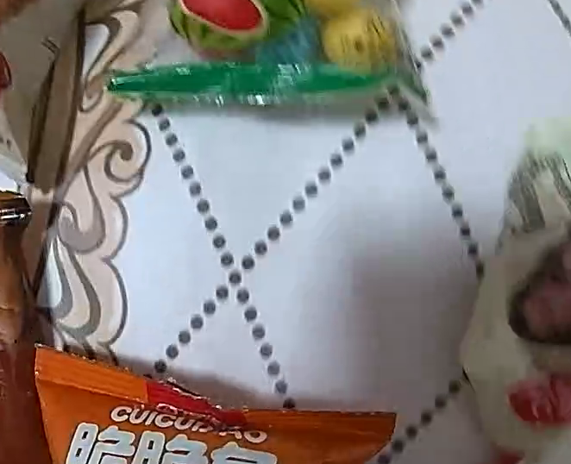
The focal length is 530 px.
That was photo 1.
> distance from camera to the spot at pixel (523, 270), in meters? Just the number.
0.125
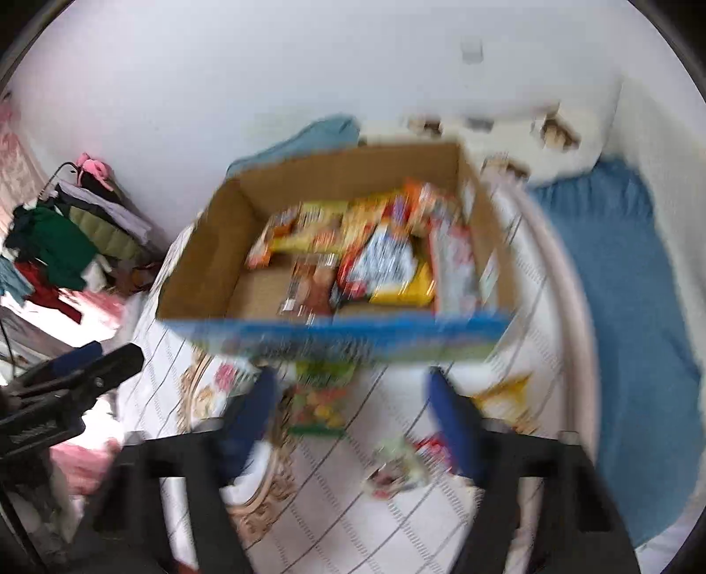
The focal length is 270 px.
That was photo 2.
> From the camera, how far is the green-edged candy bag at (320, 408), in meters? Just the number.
0.296
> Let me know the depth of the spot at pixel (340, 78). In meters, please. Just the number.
0.821
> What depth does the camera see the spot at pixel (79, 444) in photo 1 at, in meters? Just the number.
0.091
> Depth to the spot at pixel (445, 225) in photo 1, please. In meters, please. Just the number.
0.127
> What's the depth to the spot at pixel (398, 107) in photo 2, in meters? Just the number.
0.923
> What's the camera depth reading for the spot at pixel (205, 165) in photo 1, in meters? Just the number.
0.132
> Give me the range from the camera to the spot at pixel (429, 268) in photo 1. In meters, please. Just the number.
0.125
